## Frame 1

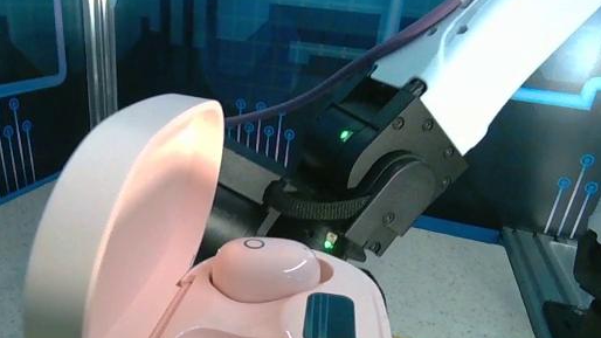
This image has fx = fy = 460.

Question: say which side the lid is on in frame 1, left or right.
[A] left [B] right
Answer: A

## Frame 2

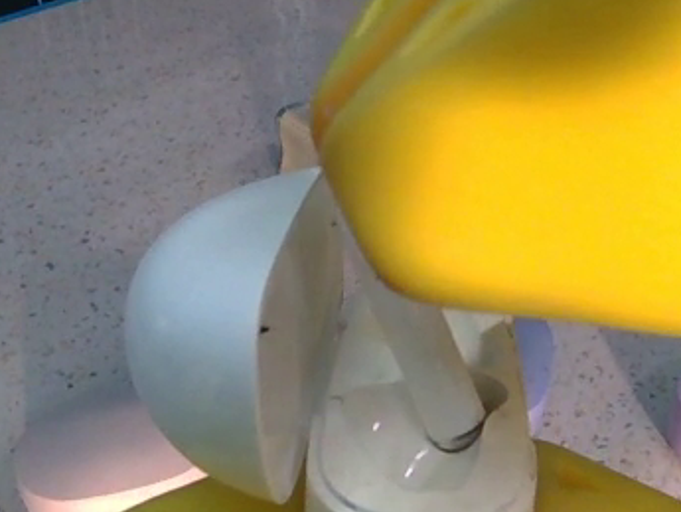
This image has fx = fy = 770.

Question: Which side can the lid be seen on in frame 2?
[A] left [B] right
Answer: A

